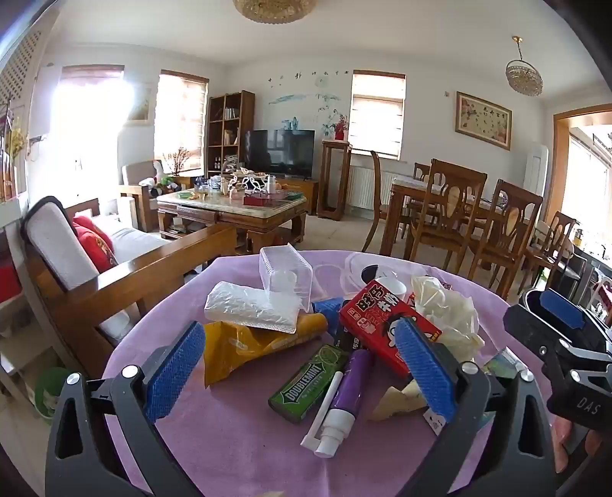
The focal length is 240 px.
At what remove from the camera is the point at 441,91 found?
2451 millimetres

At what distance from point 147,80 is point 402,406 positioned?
4155 mm

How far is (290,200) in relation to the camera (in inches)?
83.06

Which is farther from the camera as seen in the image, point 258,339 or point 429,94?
point 429,94

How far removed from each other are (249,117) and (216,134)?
0.691 meters

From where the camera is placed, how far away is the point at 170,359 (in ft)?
0.232

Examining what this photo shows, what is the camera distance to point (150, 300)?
26.93 inches

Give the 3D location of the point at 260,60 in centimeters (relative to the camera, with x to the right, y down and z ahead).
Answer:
(-74.4, -362.3, 322.8)

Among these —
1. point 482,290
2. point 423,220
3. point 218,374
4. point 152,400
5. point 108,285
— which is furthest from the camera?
point 423,220

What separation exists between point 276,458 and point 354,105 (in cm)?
399.4

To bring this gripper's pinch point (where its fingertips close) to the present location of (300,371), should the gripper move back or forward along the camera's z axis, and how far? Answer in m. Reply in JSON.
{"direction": "forward", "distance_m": 0.056}

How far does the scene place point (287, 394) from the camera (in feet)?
0.544

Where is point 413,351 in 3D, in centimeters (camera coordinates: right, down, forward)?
(4.7, 4.0, 8.6)

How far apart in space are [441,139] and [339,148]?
160.4cm

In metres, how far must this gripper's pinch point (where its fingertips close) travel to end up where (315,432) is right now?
0.096

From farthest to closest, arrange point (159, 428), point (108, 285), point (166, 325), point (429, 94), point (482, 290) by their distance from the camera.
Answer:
point (429, 94) > point (108, 285) > point (482, 290) > point (166, 325) > point (159, 428)

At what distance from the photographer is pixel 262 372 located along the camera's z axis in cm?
20.0

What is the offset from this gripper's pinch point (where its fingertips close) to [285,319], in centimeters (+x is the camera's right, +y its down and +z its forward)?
(-1.5, 2.6, 9.2)

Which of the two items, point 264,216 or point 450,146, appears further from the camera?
point 450,146

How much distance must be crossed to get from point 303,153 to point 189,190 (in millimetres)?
1808

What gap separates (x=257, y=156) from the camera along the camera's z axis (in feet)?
11.986

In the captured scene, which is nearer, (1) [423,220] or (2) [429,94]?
(1) [423,220]

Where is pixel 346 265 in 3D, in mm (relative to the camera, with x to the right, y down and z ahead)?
(78, 16, 397)

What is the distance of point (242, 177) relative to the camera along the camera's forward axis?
2252mm

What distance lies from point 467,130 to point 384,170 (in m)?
1.554

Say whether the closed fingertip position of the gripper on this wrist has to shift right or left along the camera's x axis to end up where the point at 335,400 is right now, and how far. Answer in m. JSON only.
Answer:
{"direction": "right", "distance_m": 0.028}

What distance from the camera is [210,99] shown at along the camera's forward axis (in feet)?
11.334
